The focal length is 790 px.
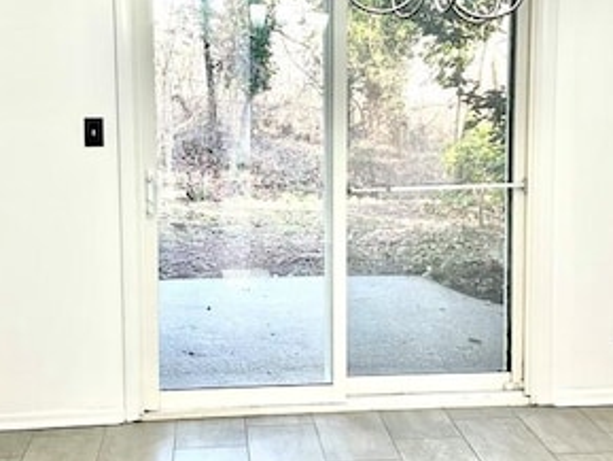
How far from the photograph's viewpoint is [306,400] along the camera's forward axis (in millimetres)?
3563

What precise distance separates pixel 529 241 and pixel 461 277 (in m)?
0.34

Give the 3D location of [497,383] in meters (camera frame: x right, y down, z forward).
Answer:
(0.86, 0.68, 3.69)

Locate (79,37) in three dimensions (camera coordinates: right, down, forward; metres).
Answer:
(-0.92, -0.78, 3.07)

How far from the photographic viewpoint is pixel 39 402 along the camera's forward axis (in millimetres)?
3345

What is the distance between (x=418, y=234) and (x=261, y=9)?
47.6 inches

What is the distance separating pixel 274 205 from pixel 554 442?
147 centimetres

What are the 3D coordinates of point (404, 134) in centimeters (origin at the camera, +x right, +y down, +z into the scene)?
(43, -42, 345)

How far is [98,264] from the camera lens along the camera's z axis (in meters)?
3.27

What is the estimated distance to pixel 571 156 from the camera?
3.42 metres

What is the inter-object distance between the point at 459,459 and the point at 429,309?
29.1 inches

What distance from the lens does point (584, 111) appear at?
11.1 feet

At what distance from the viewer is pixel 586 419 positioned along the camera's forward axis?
11.4ft

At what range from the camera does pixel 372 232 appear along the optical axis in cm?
352

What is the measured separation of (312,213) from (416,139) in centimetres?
56

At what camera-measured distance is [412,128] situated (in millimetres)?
3451

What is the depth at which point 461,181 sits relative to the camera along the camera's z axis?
352 cm

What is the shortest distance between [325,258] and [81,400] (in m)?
1.20
